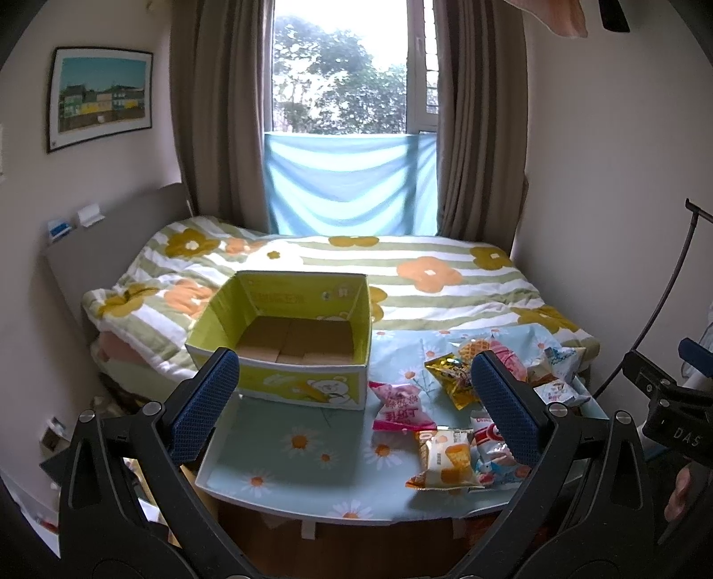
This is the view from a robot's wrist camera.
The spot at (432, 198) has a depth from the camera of 168.7 centimetres.
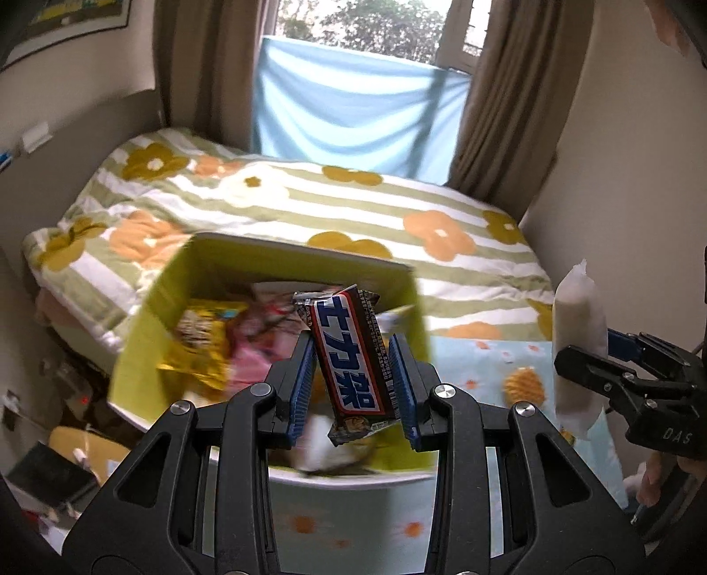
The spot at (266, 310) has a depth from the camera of 34.6 centimetres.
